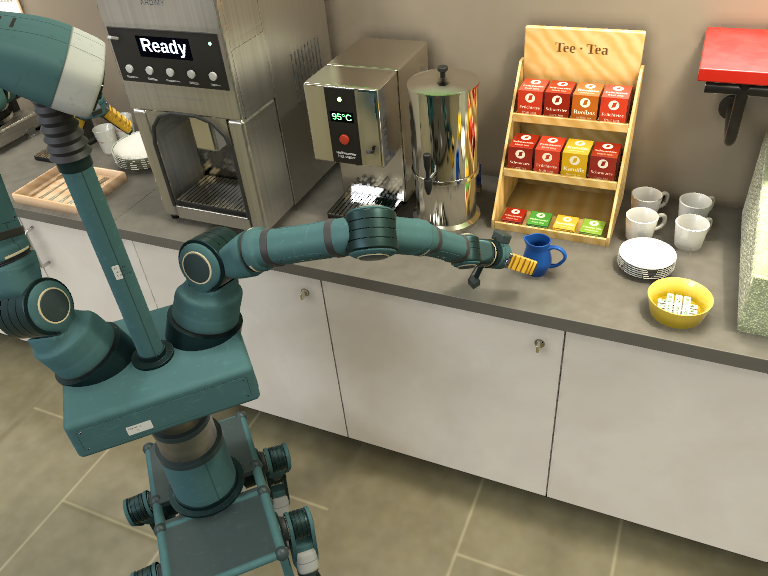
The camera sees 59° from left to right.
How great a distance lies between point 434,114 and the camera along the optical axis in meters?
1.72

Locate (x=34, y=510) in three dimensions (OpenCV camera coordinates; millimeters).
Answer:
(-1215, 773, 2335)

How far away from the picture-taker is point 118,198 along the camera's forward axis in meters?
2.26

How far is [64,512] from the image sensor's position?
2.32 metres

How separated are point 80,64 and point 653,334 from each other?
1283 mm

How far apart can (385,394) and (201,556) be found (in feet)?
2.43

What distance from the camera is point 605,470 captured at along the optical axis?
1.92 meters

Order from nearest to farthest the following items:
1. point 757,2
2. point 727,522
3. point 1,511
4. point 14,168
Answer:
point 757,2
point 727,522
point 1,511
point 14,168

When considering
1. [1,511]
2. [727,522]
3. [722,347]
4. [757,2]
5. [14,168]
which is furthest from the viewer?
[14,168]

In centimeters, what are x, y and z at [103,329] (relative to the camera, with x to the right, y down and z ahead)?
(-58.4, 8.6, 139.7)

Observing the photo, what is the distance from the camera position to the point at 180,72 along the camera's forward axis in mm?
1744

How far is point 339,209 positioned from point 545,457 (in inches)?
38.28

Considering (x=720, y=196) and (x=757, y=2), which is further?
(x=720, y=196)

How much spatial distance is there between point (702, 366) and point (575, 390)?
32.8cm

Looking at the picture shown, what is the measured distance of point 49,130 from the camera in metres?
1.09

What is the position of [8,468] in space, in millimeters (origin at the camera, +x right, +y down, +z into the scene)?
(-1392, 669, 2490)

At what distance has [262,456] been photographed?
1895mm

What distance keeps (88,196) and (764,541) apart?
1.89 meters

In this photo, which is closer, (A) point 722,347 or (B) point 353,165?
(A) point 722,347

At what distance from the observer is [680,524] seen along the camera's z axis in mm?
1927

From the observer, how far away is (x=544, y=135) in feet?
6.51

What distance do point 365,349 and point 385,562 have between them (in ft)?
2.20

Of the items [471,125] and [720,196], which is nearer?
[471,125]
